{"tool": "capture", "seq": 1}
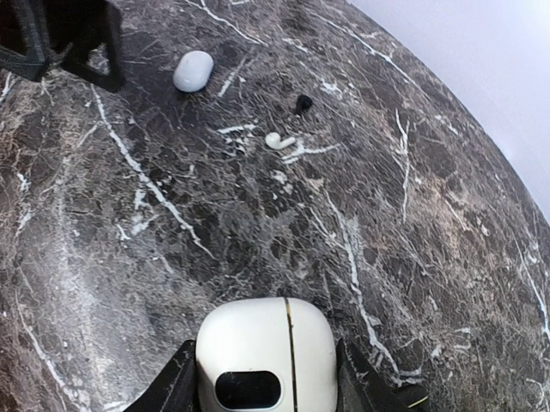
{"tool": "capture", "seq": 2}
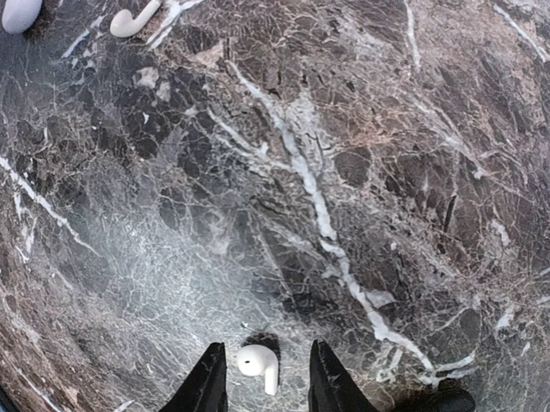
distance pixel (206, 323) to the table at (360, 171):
10.0cm
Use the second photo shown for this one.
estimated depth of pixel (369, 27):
11.5cm
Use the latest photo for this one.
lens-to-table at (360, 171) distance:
12.0cm
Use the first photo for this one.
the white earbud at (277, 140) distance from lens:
28.2cm
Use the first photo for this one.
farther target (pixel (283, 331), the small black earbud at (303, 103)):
the small black earbud at (303, 103)
